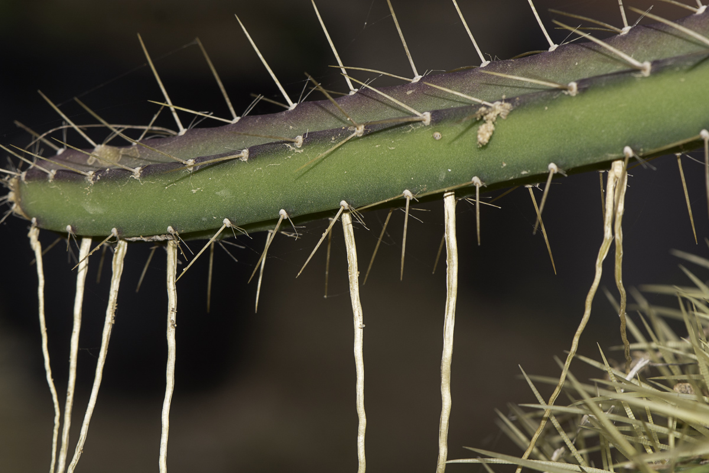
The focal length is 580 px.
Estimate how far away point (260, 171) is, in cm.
21.9
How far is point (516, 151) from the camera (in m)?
0.194
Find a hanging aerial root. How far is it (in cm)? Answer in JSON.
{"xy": [620, 252], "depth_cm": 17.9}
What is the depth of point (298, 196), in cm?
21.7
